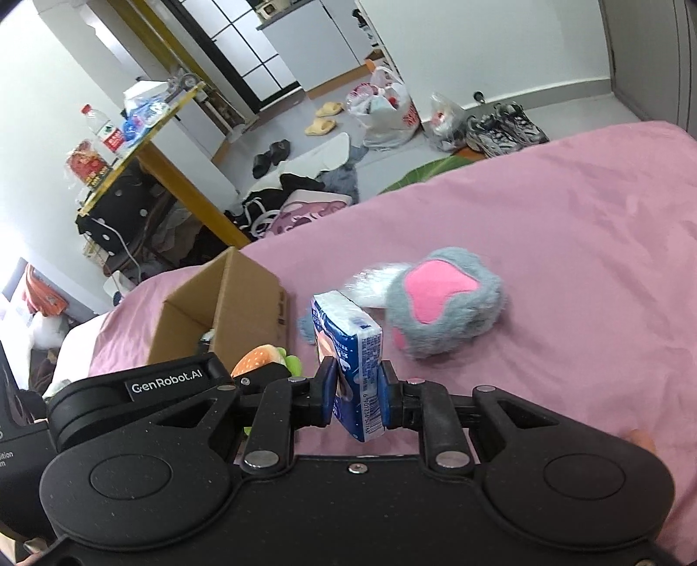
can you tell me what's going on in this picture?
a black gripper is holding a small blue and white packet over a bed with a pink cover, in a somewhat cluttered room.

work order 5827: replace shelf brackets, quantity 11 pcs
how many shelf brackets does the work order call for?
11 pcs

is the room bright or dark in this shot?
bright and well lit

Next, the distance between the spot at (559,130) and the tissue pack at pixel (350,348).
122.8 centimeters

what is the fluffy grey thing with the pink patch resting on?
it's resting on the pink bed cover.

